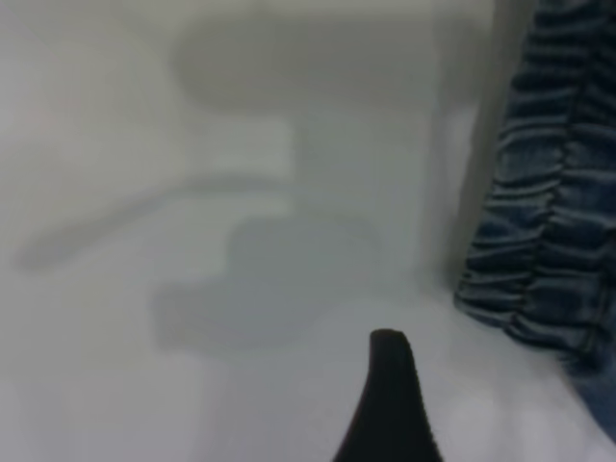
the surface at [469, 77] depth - 28 cm
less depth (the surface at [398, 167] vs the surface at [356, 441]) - the surface at [356, 441]
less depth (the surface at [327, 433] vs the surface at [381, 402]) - the surface at [381, 402]
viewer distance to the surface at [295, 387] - 28 cm
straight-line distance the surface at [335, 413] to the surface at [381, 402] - 19 cm
